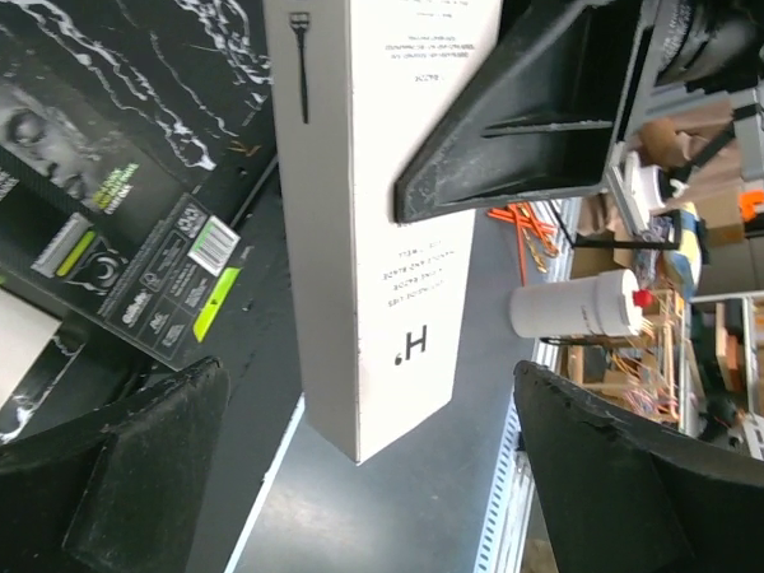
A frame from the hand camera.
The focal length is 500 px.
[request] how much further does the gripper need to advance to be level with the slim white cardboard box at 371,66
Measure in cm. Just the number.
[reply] 4.5
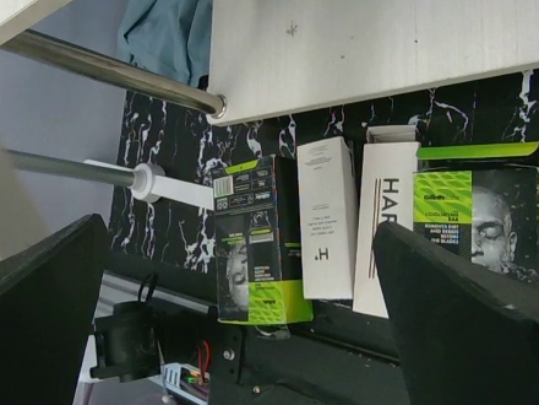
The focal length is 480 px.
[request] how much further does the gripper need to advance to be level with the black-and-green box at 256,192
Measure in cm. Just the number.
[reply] 25.0
